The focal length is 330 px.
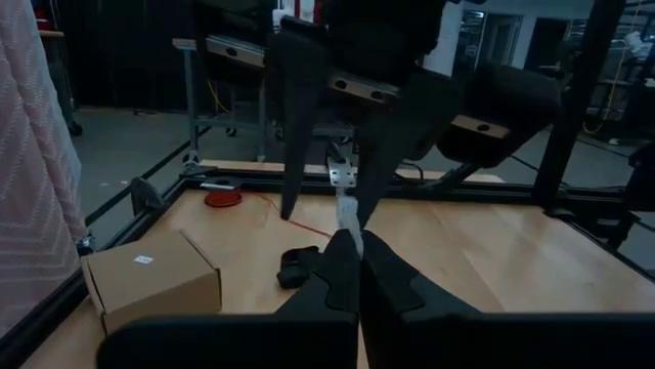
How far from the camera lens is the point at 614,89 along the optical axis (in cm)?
420.7

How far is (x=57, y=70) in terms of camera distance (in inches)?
128.02

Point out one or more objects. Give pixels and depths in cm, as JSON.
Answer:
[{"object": "small cardboard box", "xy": [155, 282], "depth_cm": 30.9}]

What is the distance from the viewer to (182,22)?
13.493ft

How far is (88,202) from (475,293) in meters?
2.466

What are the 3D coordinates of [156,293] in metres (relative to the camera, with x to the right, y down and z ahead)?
(-0.156, 0.096, 0.296)

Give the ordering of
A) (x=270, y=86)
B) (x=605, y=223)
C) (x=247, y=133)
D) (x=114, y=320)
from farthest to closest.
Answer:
1. (x=247, y=133)
2. (x=605, y=223)
3. (x=114, y=320)
4. (x=270, y=86)

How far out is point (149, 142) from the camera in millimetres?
3373

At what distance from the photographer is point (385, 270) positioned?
7.6cm

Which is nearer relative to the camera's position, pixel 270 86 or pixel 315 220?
pixel 270 86

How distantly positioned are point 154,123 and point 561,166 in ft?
14.646

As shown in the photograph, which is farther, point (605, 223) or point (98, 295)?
point (605, 223)

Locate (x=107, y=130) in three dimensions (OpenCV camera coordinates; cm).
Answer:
(-250.7, -64.1, 371.1)

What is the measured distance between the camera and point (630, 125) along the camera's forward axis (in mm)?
3876

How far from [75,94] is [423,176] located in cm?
525.4

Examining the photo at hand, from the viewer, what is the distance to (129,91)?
436.6 centimetres

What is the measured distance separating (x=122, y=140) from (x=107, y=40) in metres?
1.709

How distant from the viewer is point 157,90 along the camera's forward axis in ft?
14.374
